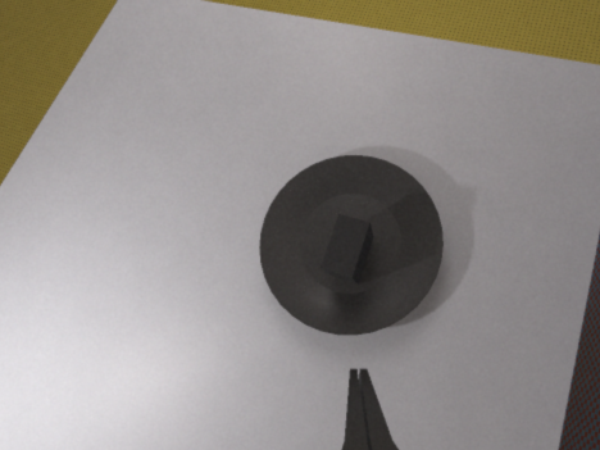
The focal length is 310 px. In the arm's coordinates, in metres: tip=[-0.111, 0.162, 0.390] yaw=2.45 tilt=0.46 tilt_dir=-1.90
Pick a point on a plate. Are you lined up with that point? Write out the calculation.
Plate: pixel (389, 257)
Going straight down, the gripper lands at: (381, 334)
Offset right in the image: about 0.012 m
Offset up in the image: about 0.108 m
Image right, in the arm's axes = (cos(yaw), sin(yaw)) = (cos(2.45), sin(2.45)) = (-0.770, 0.638)
Image up, in the arm's axes = (-sin(yaw), cos(yaw)) = (-0.638, -0.770)
Move = offset right * image right + offset up * image up = 0.012 * (-0.770, 0.638) + 0.108 * (-0.638, -0.770) = (-0.078, -0.076) m
Goal = tip + move = (-0.111, 0.162) + (-0.078, -0.076) = (-0.189, 0.086) m
Distance to move = sqrt((-0.078)^2 + (-0.076)^2) = 0.109 m
Lined up (within 0.02 m)? 0.109 >= 0.02, so no
